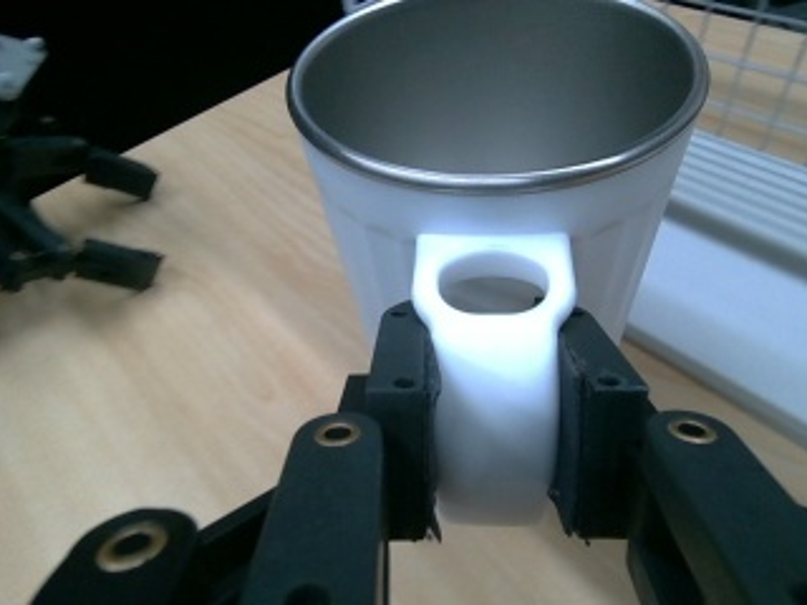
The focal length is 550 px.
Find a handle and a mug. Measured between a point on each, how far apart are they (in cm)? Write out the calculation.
Handle: pixel (495, 344), depth ≈ 8.1 cm
Mug: pixel (523, 228), depth ≈ 9.6 cm
Difference across the image ≈ 2.0 cm
Depth difference = 9.6 − 8.1 = 1.5 cm
Distance = √(difference across the image² + depth difference²) = √(2.0² + 1.5²) = 2.5 cm
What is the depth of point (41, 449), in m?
0.250
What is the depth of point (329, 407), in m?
0.250
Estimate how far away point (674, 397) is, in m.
0.235
